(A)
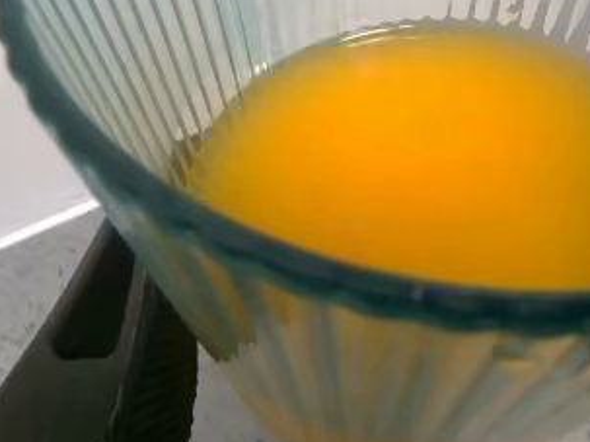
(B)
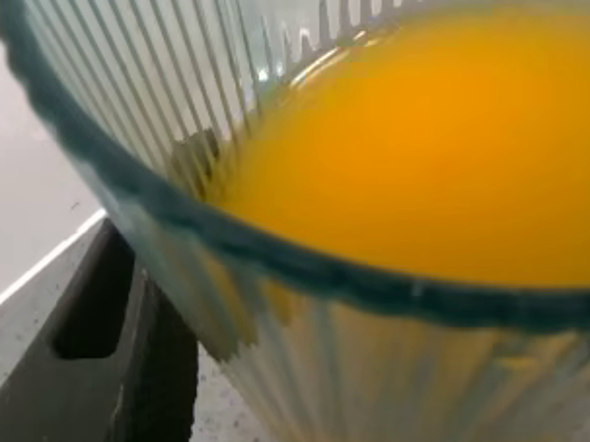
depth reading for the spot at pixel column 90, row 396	7 centimetres.
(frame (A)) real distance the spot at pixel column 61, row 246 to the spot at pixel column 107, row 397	28 centimetres.
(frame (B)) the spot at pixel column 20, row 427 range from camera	7 centimetres.
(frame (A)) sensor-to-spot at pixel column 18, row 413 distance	7 centimetres.
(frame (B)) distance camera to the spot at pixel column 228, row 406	26 centimetres.
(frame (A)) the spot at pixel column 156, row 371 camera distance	8 centimetres.
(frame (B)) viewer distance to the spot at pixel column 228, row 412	26 centimetres.
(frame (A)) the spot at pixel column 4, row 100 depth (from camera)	29 centimetres.
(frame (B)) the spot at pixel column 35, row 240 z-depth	35 centimetres.
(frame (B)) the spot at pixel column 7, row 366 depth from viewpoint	33 centimetres.
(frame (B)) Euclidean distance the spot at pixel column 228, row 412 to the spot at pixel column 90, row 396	19 centimetres.
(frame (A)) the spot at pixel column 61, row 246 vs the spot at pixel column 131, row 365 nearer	The spot at pixel column 131, row 365.
